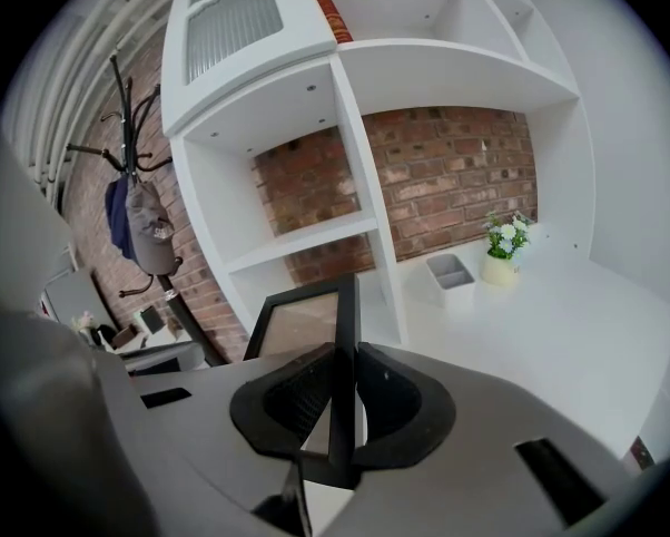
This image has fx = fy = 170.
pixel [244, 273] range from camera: 11.8 in.
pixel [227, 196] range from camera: 11.3 in.
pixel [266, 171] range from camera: 18.2 in.
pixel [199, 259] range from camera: 23.6 in.
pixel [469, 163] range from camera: 15.8 in.
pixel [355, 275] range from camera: 5.7 in.
